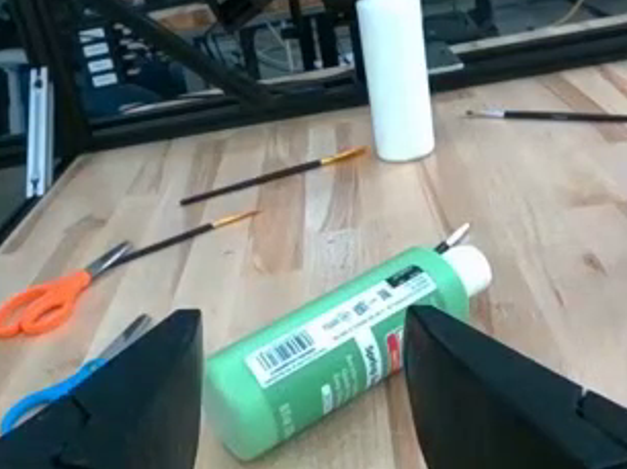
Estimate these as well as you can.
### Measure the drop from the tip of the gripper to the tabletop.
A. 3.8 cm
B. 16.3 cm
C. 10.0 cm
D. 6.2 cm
B.

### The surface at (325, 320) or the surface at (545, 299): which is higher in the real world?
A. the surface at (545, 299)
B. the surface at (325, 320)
B.

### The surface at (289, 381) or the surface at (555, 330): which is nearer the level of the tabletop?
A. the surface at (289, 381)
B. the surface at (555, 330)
B.

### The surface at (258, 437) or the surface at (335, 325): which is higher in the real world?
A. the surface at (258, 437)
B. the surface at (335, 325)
B.

